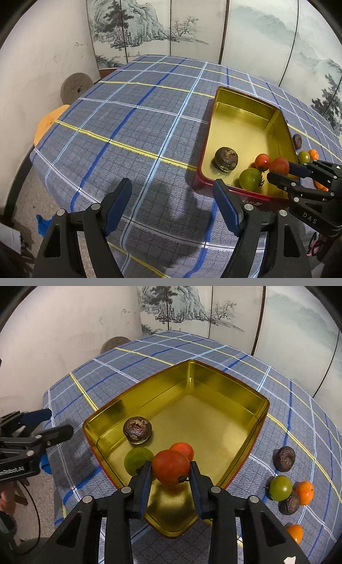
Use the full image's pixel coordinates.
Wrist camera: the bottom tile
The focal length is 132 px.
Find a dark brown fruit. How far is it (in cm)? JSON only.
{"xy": [137, 429], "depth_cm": 17.1}
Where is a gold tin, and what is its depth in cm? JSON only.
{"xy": [239, 397], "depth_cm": 21.3}
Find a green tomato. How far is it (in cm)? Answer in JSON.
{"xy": [136, 459], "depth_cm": 13.9}
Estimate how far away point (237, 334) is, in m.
0.63
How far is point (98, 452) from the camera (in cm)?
15.2
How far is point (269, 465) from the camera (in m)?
0.15
